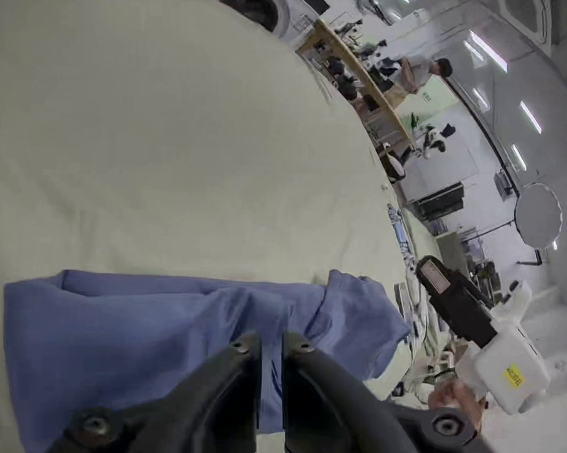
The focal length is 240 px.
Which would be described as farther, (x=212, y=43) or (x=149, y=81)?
(x=212, y=43)

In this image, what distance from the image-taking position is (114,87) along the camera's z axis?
0.173 m

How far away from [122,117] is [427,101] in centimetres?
556.1

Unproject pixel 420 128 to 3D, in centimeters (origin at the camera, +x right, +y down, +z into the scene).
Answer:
(240.5, -170.9, 348.0)

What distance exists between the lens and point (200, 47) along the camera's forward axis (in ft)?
1.030

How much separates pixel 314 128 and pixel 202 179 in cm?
37.3

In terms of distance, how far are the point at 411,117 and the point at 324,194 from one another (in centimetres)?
407.0

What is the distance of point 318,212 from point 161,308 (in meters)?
0.286

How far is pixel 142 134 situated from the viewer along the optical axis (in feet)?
0.608

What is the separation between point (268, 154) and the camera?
329mm

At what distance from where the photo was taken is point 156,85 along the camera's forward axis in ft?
0.710

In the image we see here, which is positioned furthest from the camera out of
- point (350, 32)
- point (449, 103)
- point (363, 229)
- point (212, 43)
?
point (350, 32)

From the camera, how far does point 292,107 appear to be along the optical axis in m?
0.474

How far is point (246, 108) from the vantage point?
335 millimetres

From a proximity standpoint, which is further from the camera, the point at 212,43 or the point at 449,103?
the point at 449,103

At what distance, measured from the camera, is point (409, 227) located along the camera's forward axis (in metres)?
1.620

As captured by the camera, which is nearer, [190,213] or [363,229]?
[190,213]

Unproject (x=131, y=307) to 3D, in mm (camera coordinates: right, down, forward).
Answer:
(-96, 52, 123)

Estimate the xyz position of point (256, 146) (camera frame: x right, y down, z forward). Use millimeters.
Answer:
(-36, -112, 316)

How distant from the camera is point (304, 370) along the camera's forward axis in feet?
0.234

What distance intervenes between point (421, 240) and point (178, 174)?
81.35 inches

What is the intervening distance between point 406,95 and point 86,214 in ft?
9.710

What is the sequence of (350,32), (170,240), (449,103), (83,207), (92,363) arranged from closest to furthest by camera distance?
(92,363) < (83,207) < (170,240) < (449,103) < (350,32)
